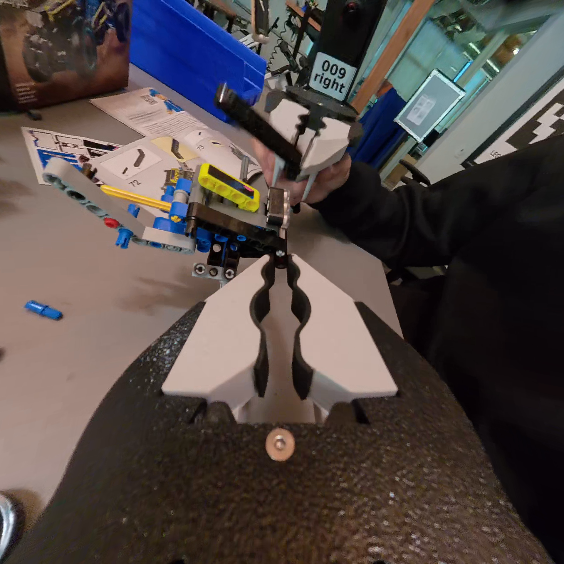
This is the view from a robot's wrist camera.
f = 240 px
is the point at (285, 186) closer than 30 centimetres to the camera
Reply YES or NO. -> YES
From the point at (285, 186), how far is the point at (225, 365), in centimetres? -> 21.7
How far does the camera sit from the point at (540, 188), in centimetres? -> 28.0
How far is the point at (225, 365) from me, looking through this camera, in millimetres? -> 71
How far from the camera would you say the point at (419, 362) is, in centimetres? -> 7.2
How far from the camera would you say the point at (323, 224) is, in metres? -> 0.391
